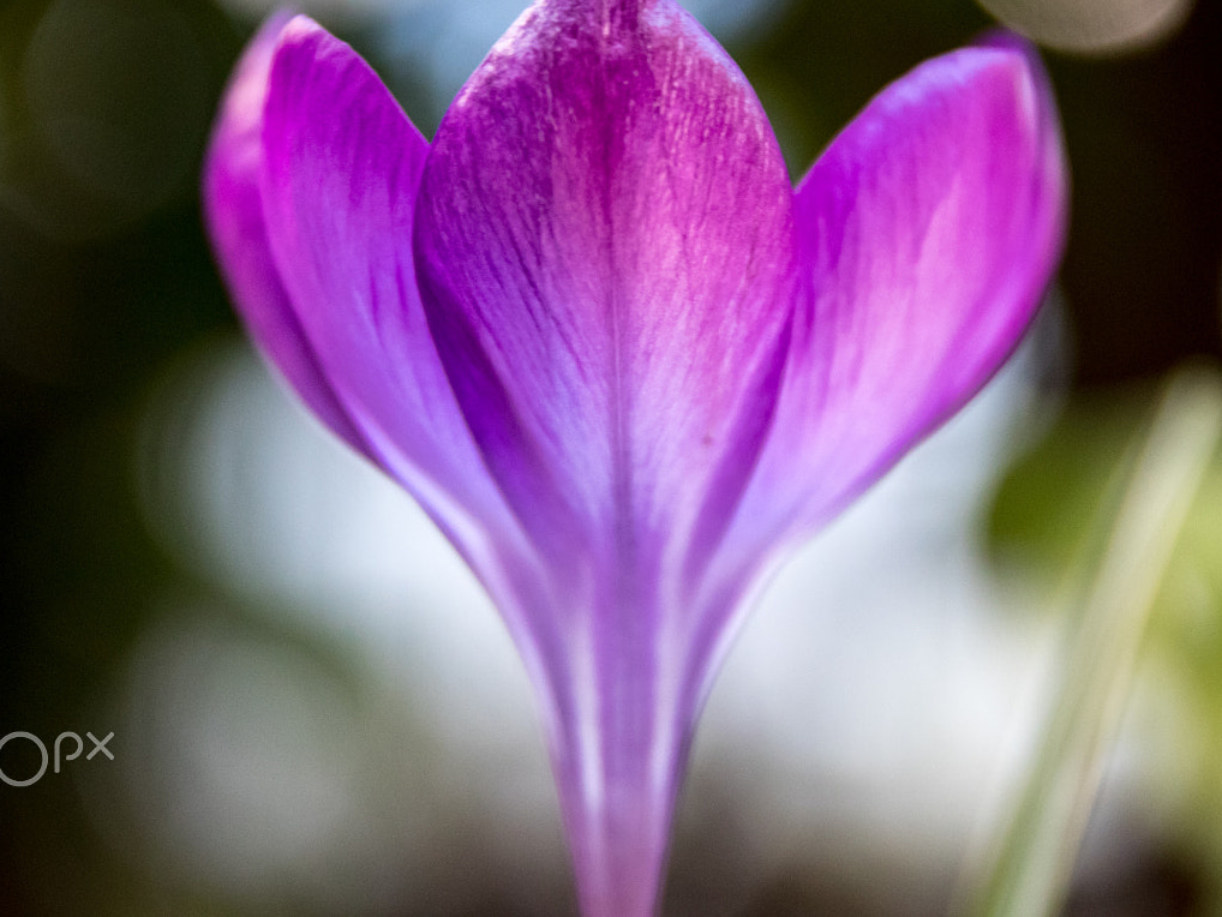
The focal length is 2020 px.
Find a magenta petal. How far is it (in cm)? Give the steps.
Position in the image: (366, 277)
Opposite edges: (292, 24), (498, 594)
Size in the image = √((498 - 292)² + (594 - 24)²) = 606 px
Physical size ≈ 2.8 cm
Depth = focal length × physical size / size in the image = 2020 × 2.8 / 606 = 9.3 cm
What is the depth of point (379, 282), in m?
0.09
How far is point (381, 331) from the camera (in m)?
0.09
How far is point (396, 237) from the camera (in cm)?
9.4
